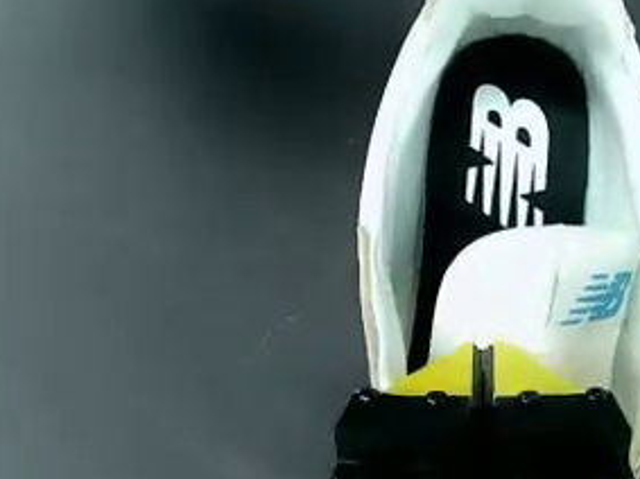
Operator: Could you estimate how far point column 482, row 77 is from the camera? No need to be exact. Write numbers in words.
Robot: Fifteen centimetres
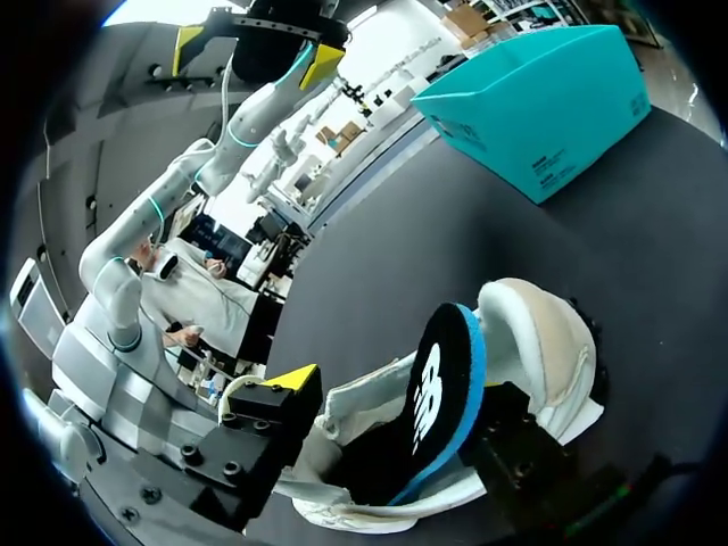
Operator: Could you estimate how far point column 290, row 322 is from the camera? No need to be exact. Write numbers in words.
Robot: Fifty-nine centimetres
